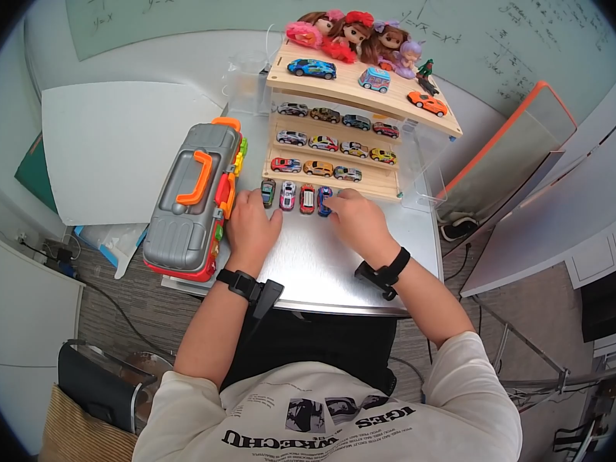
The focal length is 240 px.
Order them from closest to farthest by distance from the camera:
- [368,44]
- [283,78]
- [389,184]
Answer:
[283,78]
[368,44]
[389,184]

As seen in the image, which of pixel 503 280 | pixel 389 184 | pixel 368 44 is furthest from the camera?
pixel 503 280

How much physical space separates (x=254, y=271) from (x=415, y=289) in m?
0.260

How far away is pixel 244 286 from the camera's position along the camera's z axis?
1.151ft

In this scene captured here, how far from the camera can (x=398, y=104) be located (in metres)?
0.305

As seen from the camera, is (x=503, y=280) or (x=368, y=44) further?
(x=503, y=280)

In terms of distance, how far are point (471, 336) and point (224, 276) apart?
1.399ft

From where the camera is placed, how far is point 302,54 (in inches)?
12.42

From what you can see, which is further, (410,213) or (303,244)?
(410,213)

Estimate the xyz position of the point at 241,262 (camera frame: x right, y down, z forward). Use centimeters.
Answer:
(-10.8, 5.1, 36.8)

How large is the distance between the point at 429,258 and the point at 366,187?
227 millimetres

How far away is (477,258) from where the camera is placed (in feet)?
4.752

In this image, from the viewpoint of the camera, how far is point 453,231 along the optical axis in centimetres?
140.2

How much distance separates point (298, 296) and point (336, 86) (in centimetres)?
35.5

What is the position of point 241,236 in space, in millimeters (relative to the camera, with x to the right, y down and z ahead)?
(-108, 8, 377)

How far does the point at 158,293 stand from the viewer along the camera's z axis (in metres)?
0.990

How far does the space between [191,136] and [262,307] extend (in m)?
0.318

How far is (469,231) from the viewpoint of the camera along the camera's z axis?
56.21 inches

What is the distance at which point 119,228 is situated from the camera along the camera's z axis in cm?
105.5

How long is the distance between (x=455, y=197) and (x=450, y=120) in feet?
3.327

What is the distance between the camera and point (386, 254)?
356 millimetres

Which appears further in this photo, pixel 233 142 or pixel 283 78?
pixel 233 142

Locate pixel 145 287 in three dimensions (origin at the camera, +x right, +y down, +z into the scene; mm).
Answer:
(-844, 293, 990)
